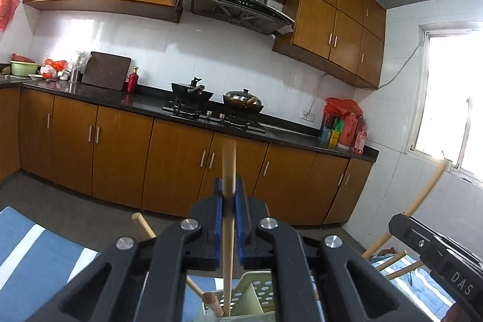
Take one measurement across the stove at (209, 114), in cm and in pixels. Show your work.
Real size ≈ 77.6 cm
Edge pixels: (165, 105), (263, 127)
Size in the image = √((263 − 165)² + (127 − 105)²) = 100 px
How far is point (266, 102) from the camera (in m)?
1.904
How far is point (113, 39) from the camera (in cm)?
152.4
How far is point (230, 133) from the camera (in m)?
1.317
